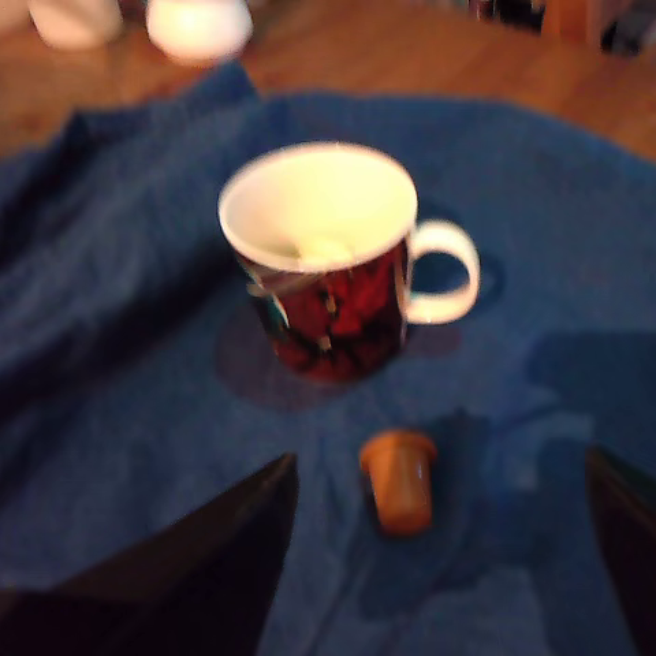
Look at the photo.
Is the orange-brown coffee capsule less than 40 mm wide?
Answer: yes
Express, in the camera's frame, the shift needed to bring the orange-brown coffee capsule at 401,480 to the location of the coffee cup at 330,261: left/right, up/down, forward/back.
Answer: left by 27 mm / up by 81 mm / forward by 1 mm
